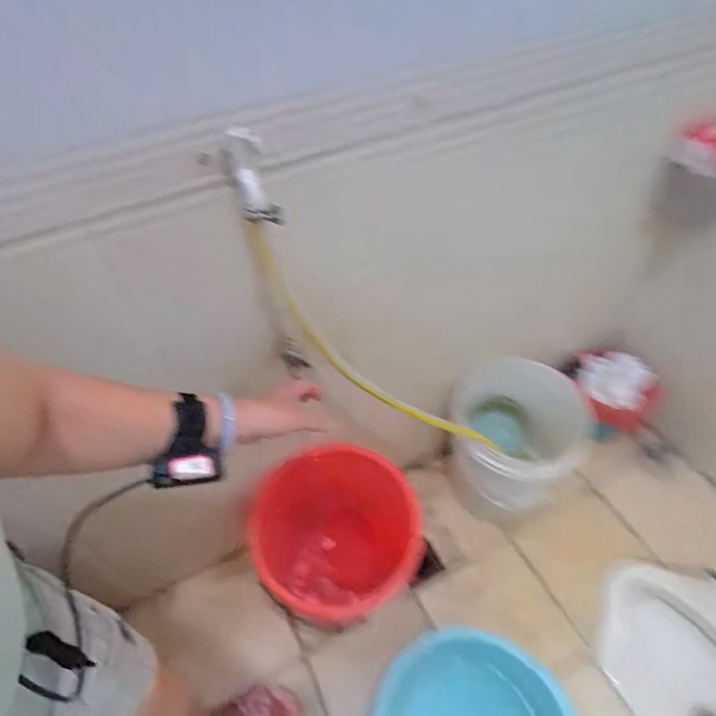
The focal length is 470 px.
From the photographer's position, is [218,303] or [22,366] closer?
[22,366]

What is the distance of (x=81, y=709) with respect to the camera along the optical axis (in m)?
0.50

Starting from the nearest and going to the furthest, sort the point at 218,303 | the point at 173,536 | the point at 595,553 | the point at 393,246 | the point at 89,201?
the point at 89,201 < the point at 218,303 < the point at 393,246 < the point at 173,536 < the point at 595,553

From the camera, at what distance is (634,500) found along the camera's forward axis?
4.720ft

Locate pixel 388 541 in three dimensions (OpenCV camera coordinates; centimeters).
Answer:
(6.5, 38.6, 99.1)

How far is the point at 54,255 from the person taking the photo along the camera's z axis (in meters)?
0.56

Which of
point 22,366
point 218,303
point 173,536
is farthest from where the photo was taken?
point 173,536

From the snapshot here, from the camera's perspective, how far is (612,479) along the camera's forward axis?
147.1 cm

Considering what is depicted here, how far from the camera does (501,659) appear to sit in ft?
3.14

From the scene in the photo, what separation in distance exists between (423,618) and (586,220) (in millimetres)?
957

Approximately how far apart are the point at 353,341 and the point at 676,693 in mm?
1169

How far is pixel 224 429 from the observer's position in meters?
0.53

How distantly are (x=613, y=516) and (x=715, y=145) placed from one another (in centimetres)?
89.1

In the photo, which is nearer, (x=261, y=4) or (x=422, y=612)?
(x=261, y=4)

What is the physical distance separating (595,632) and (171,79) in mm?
1451

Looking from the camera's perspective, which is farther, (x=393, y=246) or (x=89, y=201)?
(x=393, y=246)

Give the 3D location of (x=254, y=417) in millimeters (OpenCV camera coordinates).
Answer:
(-123, 71, 556)

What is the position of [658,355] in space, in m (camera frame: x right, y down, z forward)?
(0.869, -0.006, 1.361)

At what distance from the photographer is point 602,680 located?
1083 millimetres

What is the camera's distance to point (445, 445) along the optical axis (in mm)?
1294

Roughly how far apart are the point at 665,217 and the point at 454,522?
36.62 inches

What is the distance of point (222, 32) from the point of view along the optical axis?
0.58 m

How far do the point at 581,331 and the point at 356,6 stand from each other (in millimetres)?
1268
